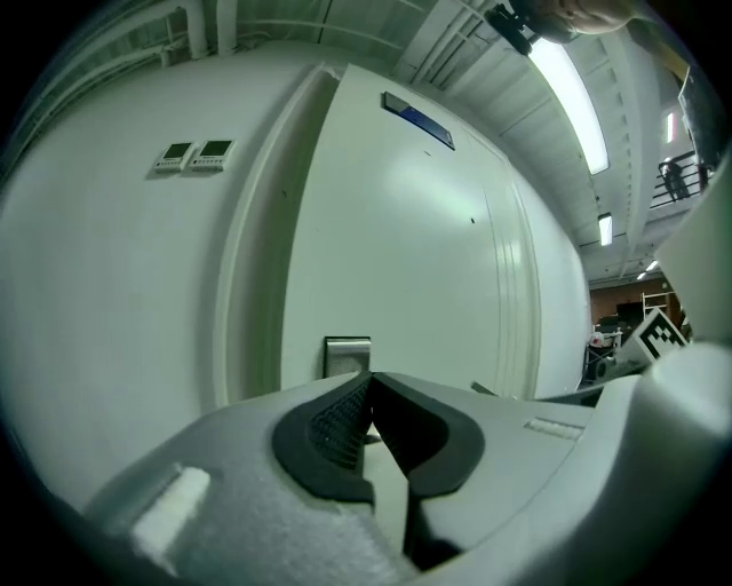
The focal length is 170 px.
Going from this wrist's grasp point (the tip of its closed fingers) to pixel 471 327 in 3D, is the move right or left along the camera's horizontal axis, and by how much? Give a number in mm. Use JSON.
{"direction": "right", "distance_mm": 226}

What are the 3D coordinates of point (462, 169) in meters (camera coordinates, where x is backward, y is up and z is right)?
(-0.441, 0.376, 0.290)

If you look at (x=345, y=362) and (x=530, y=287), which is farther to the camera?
(x=530, y=287)

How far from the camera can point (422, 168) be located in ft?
1.140

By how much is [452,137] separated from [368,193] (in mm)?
512

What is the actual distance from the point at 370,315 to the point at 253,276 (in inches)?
7.48

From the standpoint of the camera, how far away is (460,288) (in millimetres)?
353

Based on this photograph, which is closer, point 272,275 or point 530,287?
point 272,275

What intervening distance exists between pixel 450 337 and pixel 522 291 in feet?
1.565

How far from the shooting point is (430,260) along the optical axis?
1.046ft

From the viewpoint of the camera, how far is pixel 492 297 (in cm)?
41.7

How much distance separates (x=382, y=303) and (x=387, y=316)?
0.069 feet

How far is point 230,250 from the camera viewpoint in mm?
226

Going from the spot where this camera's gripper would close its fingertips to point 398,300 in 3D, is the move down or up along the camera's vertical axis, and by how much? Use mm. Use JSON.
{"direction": "up", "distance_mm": 35}

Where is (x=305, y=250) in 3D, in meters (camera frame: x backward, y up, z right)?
(-0.218, 0.052, -0.085)

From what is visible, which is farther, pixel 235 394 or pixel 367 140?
pixel 367 140

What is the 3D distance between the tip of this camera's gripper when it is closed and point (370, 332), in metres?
0.138

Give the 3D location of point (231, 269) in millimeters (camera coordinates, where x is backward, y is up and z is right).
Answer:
(-224, 30, -214)

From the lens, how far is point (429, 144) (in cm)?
38.1

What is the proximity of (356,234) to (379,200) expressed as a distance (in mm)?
83

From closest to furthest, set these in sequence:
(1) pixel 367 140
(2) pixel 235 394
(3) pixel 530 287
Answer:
(2) pixel 235 394, (1) pixel 367 140, (3) pixel 530 287

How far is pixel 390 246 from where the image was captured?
0.280m

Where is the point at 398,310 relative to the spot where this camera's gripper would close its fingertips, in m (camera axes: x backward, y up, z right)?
(-0.164, 0.019, 0.038)

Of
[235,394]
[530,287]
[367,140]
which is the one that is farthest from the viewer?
[530,287]

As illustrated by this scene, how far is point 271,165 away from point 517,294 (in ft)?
2.622

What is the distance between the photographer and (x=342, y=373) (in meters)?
0.217

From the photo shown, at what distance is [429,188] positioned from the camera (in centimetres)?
34.7
